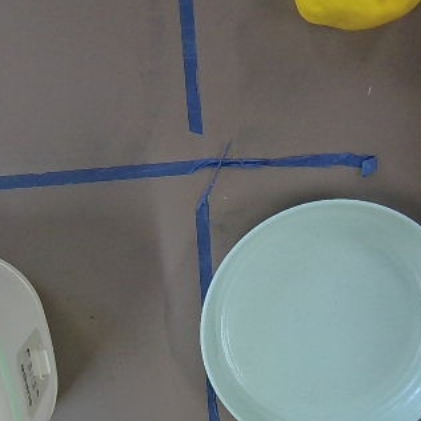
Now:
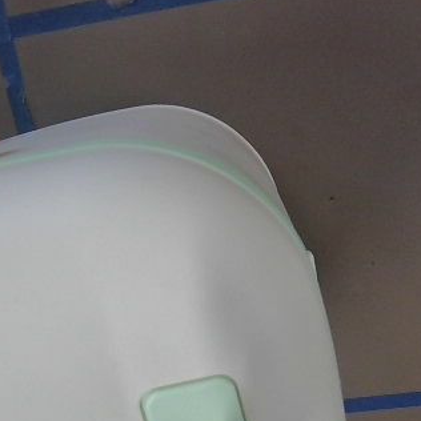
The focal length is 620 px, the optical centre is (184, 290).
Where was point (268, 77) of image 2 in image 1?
[48, 237]
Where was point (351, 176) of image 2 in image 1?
[103, 303]
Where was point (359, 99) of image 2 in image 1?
[106, 255]
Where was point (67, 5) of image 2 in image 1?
out of view
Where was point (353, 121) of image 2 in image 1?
[103, 269]
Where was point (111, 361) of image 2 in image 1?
out of view
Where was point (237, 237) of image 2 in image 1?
out of view
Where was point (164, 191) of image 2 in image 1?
out of view
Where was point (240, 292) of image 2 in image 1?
out of view
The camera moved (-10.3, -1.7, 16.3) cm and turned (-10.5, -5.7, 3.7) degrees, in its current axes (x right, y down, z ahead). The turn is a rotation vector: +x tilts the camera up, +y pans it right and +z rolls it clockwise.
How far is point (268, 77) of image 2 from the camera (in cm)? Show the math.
Same point in image 1: (48, 237)
Lens distortion: small
Without the rotation = (48, 237) rotated by (10.5, 5.7, -3.7) degrees = (101, 129)
Disparity in x = 101 − 268 = -167 px
Pixels from centre = 101 − 184 = -83 px
Depth = (focal length × move right − pixels from centre × move ahead) ÷ disparity = (620 × (-10.3) − (-83) × 16.3) ÷ (-167) = (-6386 − (-1352.9)) ÷ (-167) = -5033.1 ÷ (-167) = 30.1 cm
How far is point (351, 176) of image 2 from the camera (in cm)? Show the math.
Same point in image 1: (103, 303)
Lens distortion: small
Without the rotation = (103, 303) rotated by (10.5, 5.7, -3.7) degrees = (162, 192)
Disparity in x = 162 − 351 = -189 px
Pixels from centre = 162 − 184 = -22 px
Depth = (focal length × move right − pixels from centre × move ahead) ÷ disparity = (620 × (-10.3) − (-22) × 16.3) ÷ (-189) = (-6386 − (-358.6)) ÷ (-189) = -6027.4 ÷ (-189) = 31.9 cm
